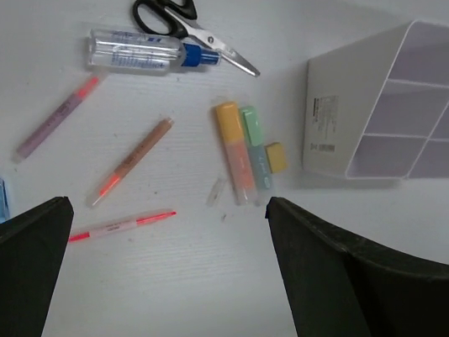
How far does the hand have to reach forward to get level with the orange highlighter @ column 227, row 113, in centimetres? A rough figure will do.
19 centimetres
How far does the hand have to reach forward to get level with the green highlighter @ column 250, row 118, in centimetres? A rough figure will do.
19 centimetres
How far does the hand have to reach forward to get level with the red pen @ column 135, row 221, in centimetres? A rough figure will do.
9 centimetres
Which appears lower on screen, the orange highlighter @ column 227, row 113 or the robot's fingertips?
the robot's fingertips
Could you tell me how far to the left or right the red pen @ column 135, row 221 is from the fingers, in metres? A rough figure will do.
left by 0.04 metres
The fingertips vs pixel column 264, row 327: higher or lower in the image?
higher
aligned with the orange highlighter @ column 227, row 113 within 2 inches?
no
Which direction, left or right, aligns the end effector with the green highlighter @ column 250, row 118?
right
